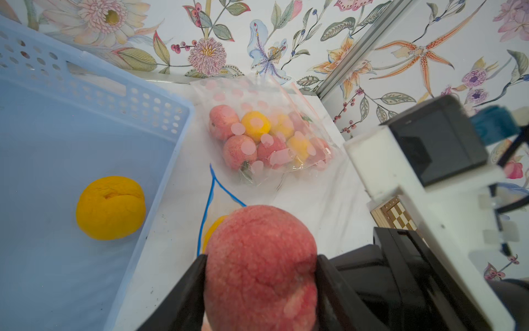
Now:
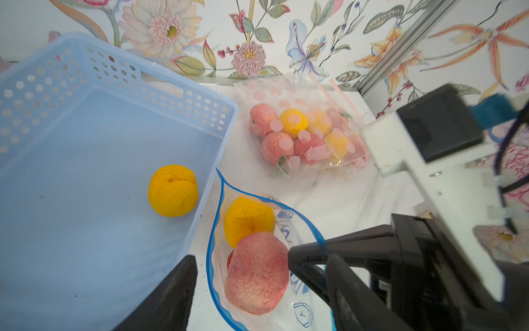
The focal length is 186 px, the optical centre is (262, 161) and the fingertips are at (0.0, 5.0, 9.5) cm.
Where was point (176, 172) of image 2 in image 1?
[116, 185]
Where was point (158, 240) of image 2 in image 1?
[90, 271]
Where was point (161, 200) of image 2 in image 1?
[93, 221]
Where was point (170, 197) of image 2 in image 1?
[107, 216]
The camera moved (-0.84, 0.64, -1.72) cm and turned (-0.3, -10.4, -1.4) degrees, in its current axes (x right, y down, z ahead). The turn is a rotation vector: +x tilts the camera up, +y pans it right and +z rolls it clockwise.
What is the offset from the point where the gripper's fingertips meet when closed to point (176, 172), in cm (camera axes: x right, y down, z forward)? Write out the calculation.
In image 1: (116, 185)
Lens distortion: small, but non-square pixels can throw off triangulation
Depth by eye ≈ 24.8 cm
Right of the camera = (x - centre x) × depth / focal length = (176 - 262) × 24.8 / 186 = -11.5 cm
Down from the camera = (y - centre y) × depth / focal length = (172 - 161) × 24.8 / 186 = 1.5 cm
From the fingertips = (right, down, depth) - fingertips = (-11.5, 1.5, 24.8) - (0.0, 5.0, 9.5) = (-11.5, -3.5, 15.3) cm
If I closed now, would that point be between the fingertips? no
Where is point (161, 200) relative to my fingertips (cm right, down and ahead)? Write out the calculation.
In image 1: (93, 221)
Lens distortion: small
With the camera's turn undone = (93, 221) rotated by (0.3, 10.4, 1.4) degrees = (145, 209)
Disparity in x = 145 - 161 = -16 px
Pixels from centre = 145 - 262 = -117 px
Depth = (focal length × move right - pixels from centre × move ahead) / disparity = (186 × (-0.84) - (-117) × (-1.72)) / (-16) = (-156.24 - 201.24) / (-16) = -357.48 / (-16) = 22.3 cm
Right of the camera ≈ -12.2 cm
Down from the camera ≈ 4.4 cm
From the fingertips = (right, down, depth) - fingertips = (-12.2, 4.4, 22.3) - (0.0, 5.0, 9.5) = (-12.2, -0.6, 12.8) cm
If I closed now, would that point be between the fingertips? no
